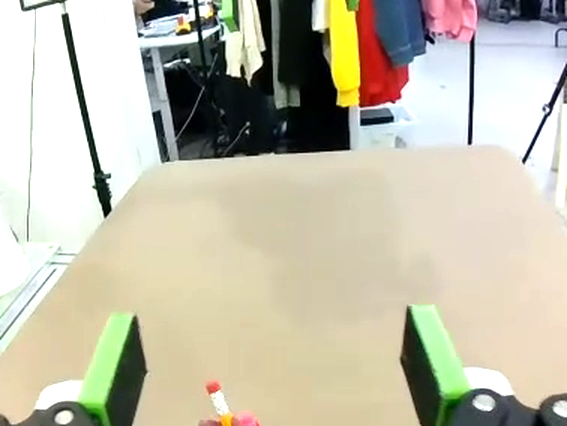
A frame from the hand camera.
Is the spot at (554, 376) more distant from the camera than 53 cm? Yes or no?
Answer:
No
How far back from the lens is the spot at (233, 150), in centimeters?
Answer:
~313.8 cm
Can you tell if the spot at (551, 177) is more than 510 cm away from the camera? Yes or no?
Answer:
No
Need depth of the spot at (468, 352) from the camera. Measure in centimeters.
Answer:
~45.4 cm
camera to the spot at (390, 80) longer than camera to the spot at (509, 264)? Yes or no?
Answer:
Yes
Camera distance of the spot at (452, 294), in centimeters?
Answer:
~52.6 cm
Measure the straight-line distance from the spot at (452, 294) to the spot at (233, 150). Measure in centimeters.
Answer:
~268.9 cm
